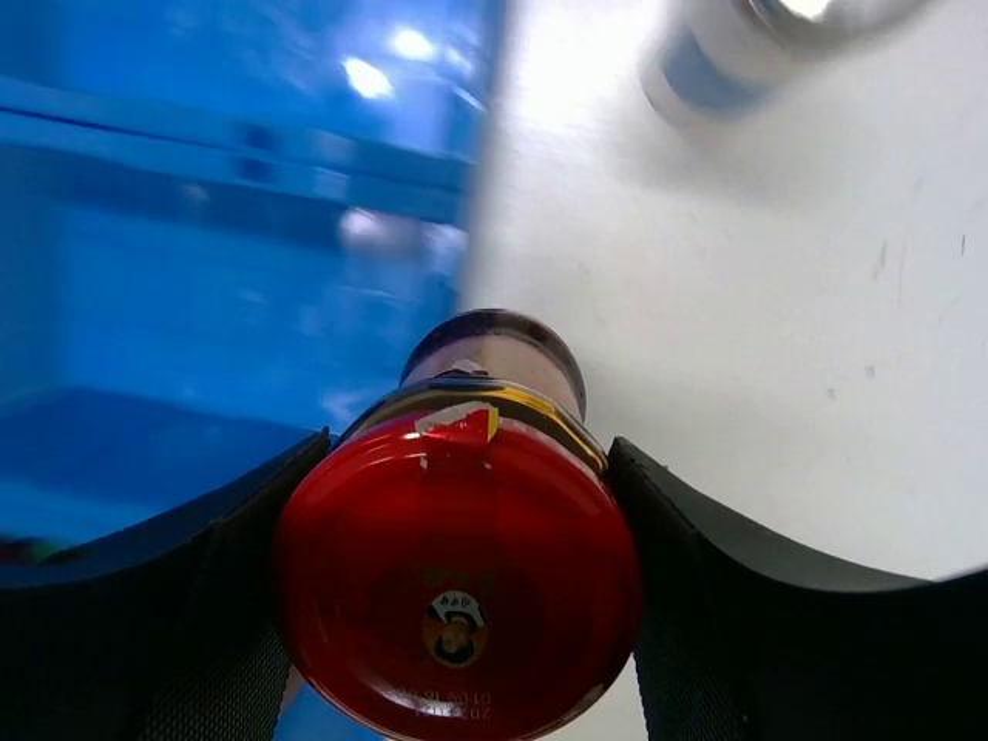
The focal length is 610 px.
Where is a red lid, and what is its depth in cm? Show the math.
Position in the image: (457, 562)
Endpoints: (281, 599), (635, 553)
Apparent span = sqrt((635 - 281)**2 + (599 - 553)**2) = 357 px
Physical span ~ 6.1 cm
Depth = focal length * physical span / apparent span = 610 * 6.1 / 357 = 10.4 cm
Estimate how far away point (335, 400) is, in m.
0.333
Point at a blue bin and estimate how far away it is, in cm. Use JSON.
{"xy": [355, 85], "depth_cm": 29.3}
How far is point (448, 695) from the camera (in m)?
0.106
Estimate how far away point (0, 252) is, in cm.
29.6
